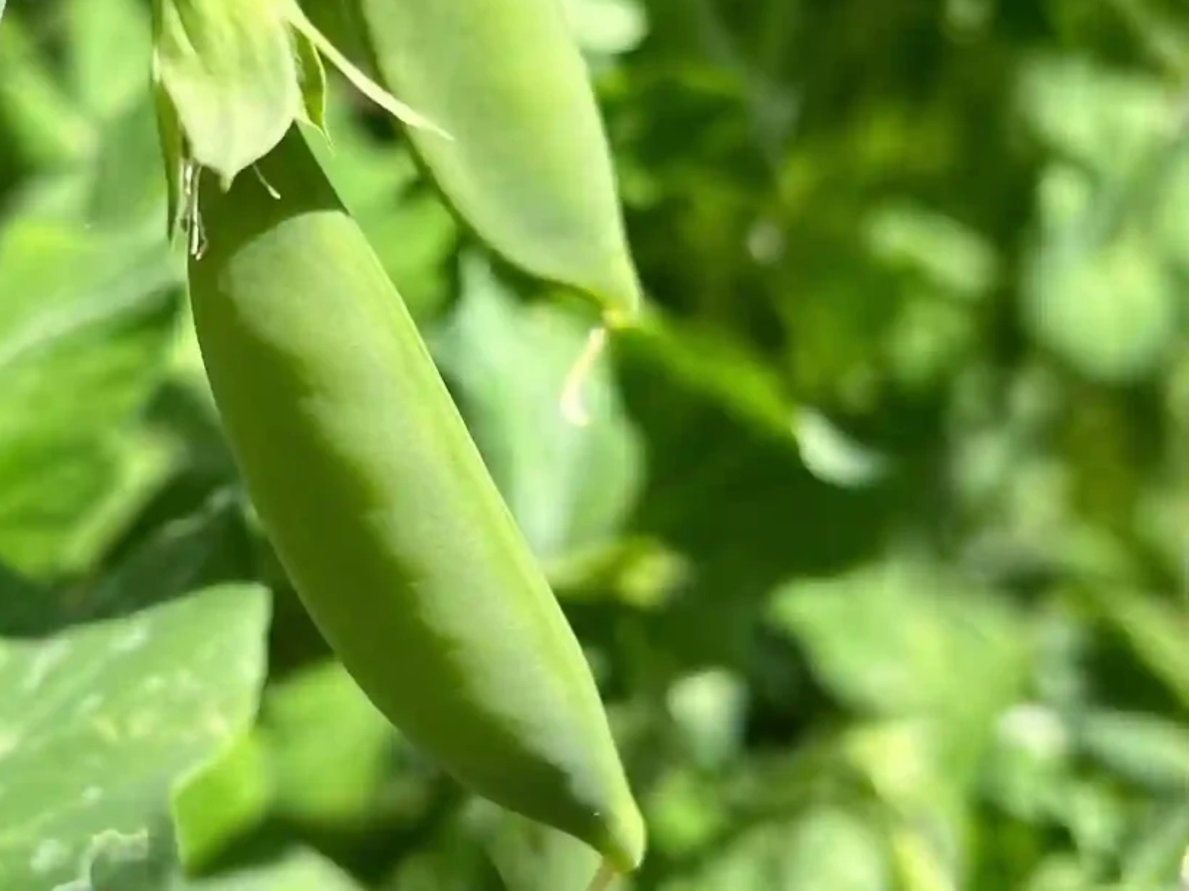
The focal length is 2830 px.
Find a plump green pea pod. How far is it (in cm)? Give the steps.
Pixel: (391, 506)
Edge pixels: (212, 190), (625, 871)
Apparent span = √((625 − 212)² + (871 − 190)²) = 796 px
Physical span ≈ 6.7 cm
Depth = focal length × physical span / apparent span = 2830 × 6.7 / 796 = 23.8 cm
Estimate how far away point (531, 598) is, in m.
0.241
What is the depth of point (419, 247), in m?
0.348
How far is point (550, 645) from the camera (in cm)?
24.0
